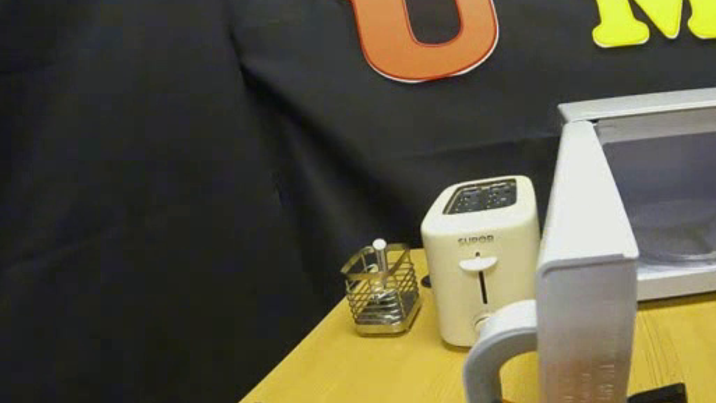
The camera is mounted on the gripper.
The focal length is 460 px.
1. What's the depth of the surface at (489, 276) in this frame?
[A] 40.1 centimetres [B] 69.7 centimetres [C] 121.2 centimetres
[A]
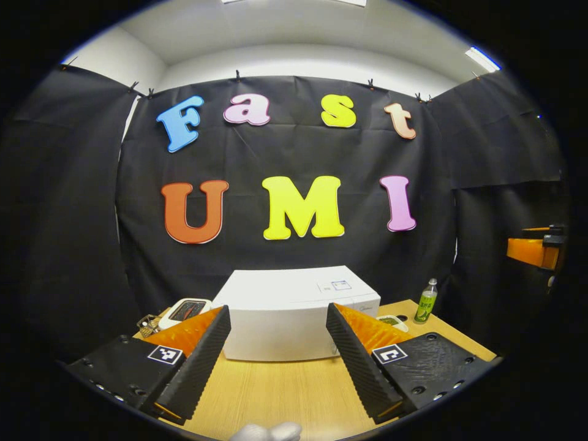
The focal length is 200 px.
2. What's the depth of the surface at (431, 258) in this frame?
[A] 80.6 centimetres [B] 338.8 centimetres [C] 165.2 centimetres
[A]
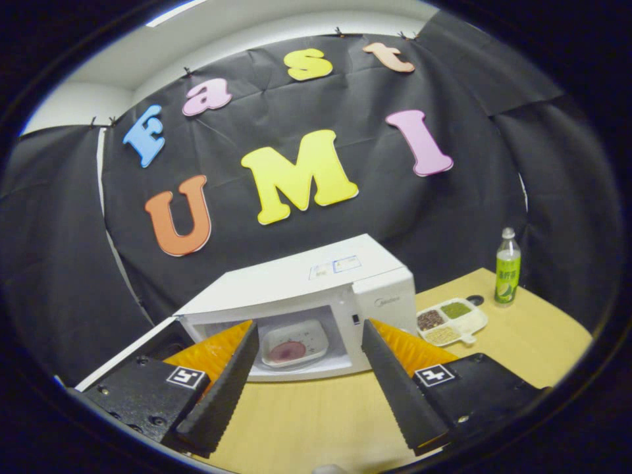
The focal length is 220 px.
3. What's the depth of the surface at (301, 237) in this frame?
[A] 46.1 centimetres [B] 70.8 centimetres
[B]
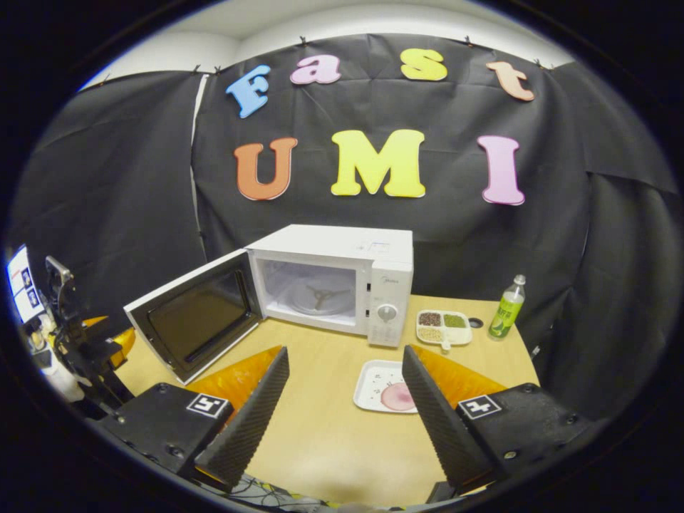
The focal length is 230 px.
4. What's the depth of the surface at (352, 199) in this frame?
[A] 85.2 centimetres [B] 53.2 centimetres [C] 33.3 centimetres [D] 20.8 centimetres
[A]
